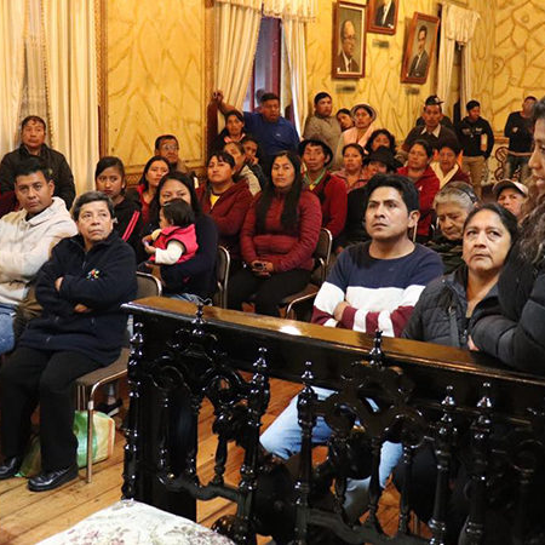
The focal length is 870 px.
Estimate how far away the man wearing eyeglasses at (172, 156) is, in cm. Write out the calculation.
Edge pixels: (165, 134), (178, 171)
True size ≈ 31.7 cm
Size in the image = √((178 − 165)² + (171 − 134)²) = 39 px
Depth = focal length × true size ÷ size in the image = 870 × 31.7 ÷ 39 = 707.2 cm
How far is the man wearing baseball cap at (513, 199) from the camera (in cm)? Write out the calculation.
Edge pixels: (517, 181), (517, 218)
True size ≈ 18.9 cm
Size in the image = 218 − 181 = 37 px
Depth = focal length × true size ÷ size in the image = 870 × 18.9 ÷ 37 = 444.4 cm
